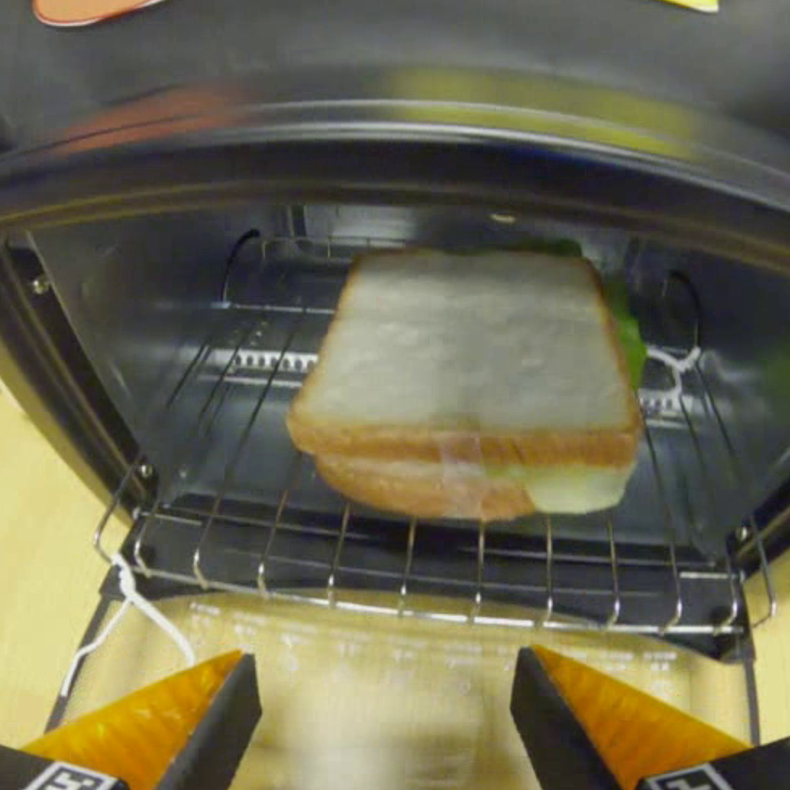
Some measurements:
Hey, how wide's the sandwich at pixel <469, 378> in millimetres? Answer: 97
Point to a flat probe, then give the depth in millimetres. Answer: Flat probe not visible.
